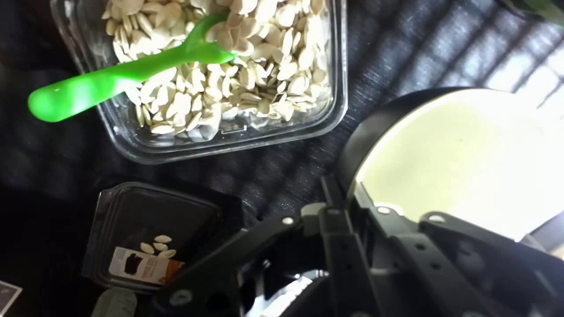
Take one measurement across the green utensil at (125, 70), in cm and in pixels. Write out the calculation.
True span ≈ 11.9 cm
Endpoints: (28, 105), (208, 42)
Span in the image = sqrt((208 - 28)^2 + (105 - 42)^2) = 191 px
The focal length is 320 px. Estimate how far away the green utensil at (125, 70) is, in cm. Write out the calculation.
Depth = focal length * true span / span in the image = 320 * 11.9 / 191 = 19.9 cm
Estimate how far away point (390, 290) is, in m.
0.09
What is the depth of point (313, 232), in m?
0.12
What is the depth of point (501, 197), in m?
0.19
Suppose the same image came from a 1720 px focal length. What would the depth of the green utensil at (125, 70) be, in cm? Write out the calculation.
Depth = focal length * true span / span in the image = 1720 * 11.9 / 191 = 107.2 cm
